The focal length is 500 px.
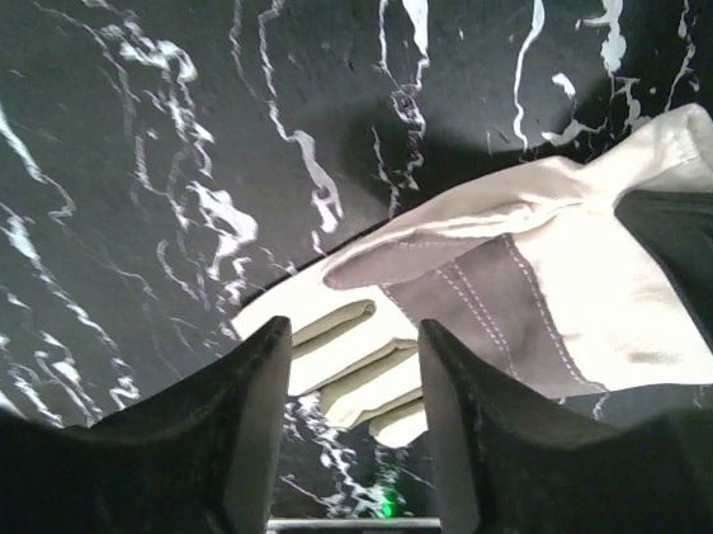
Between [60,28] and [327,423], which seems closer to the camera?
[60,28]

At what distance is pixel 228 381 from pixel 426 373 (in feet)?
0.125

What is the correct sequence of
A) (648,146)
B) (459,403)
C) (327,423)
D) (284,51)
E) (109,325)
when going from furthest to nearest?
(327,423)
(109,325)
(284,51)
(648,146)
(459,403)

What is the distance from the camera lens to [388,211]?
9.30 inches

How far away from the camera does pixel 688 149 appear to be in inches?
6.34

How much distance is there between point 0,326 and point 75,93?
0.189 meters

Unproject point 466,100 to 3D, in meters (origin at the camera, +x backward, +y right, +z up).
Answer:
(-0.202, 0.045, 0.068)

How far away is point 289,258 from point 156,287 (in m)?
0.085

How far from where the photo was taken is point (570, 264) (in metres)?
0.224

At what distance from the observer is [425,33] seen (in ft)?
0.619

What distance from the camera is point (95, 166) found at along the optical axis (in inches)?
9.53

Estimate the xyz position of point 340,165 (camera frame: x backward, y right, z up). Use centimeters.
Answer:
(-22.6, -0.7, 4.6)

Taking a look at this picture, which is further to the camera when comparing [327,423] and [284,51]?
[327,423]

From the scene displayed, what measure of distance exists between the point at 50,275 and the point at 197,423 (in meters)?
0.270

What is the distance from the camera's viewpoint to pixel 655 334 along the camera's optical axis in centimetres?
21.6

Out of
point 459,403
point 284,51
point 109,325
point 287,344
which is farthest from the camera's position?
point 109,325

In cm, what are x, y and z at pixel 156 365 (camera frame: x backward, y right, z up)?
(-32.6, -13.1, -6.5)

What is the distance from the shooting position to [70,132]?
233mm

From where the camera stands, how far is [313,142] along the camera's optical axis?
221 millimetres

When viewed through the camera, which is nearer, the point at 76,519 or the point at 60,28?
the point at 76,519

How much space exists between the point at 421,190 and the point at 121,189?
14.9cm

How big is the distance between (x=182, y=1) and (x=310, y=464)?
0.312 m

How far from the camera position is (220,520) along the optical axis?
0.062 m
